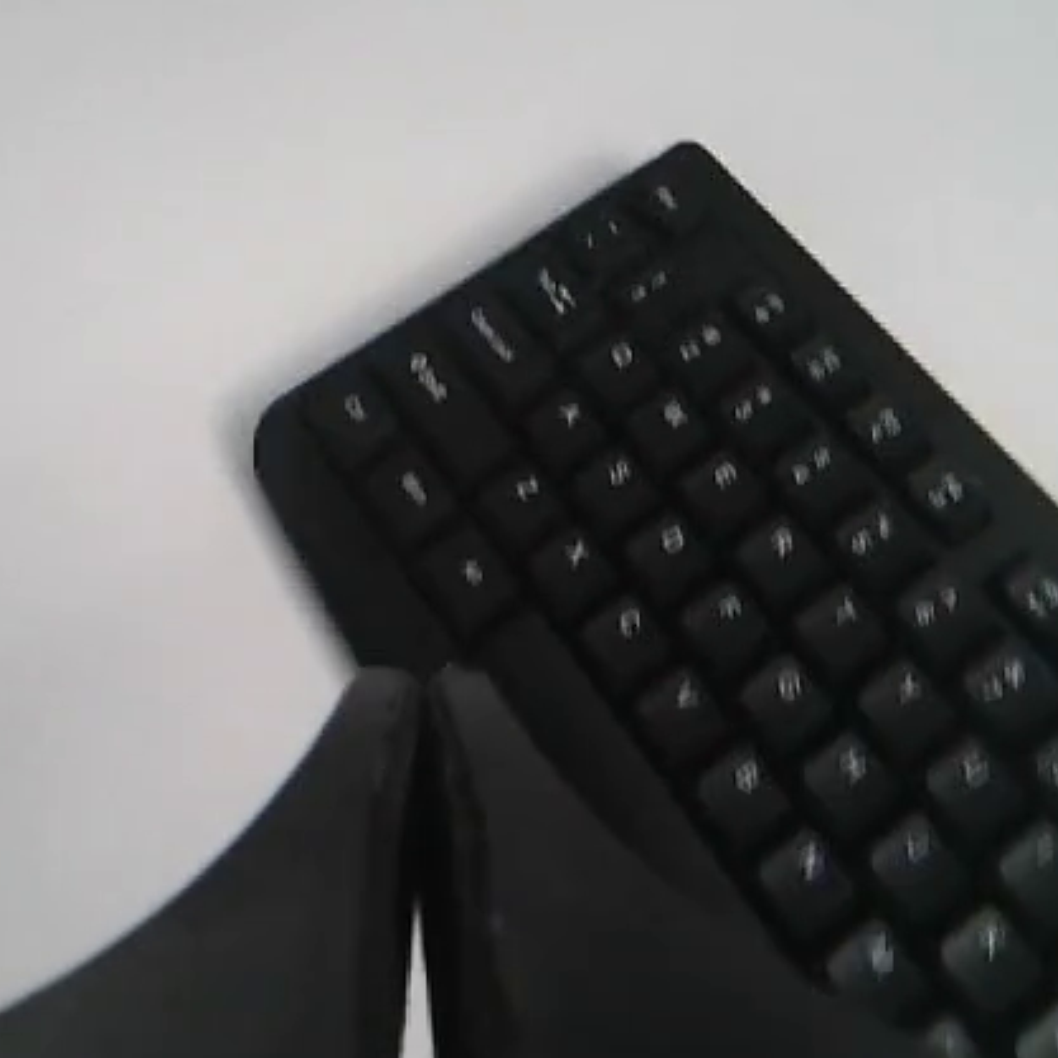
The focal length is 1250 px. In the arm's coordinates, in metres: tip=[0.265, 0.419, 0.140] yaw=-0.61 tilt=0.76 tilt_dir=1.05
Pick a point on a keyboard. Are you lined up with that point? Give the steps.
Keyboard: at (762, 577)
Spot straight below the gripper: (449, 925)
Gap right in the image ≈ 0.068 m
Gap up in the image ≈ 0.071 m
Image right, in the arm's axes = (cos(yaw), sin(yaw)) = (cos(-0.61), sin(-0.61)) = (0.820, -0.573)
Image up, in the arm's axes = (-sin(yaw), cos(yaw)) = (0.573, 0.820)
Move = gap right · image right + gap up · image up = 0.068 · (0.820, -0.573) + 0.071 · (0.573, 0.820) = (0.096, 0.019) m
Goal = tip + move = (0.265, 0.419) + (0.096, 0.019) = (0.361, 0.438) m
Distance to move = √(0.096² + 0.019²) = 0.098 m
Lined up (within 0.02 m)? 0.098 ≥ 0.02, so no
